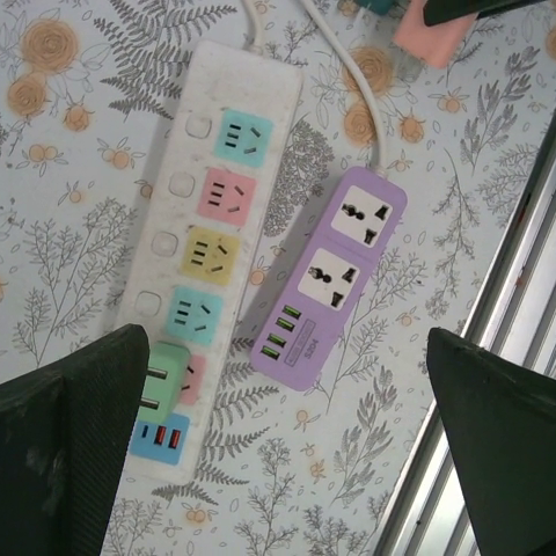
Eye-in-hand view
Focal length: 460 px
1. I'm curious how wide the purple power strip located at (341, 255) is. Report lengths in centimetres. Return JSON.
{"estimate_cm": 4.8}
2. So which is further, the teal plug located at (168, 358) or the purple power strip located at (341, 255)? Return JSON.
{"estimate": "purple power strip"}
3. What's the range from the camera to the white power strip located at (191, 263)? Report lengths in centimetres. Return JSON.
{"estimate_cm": 30.8}
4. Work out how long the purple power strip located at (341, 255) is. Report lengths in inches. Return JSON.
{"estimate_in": 6.2}
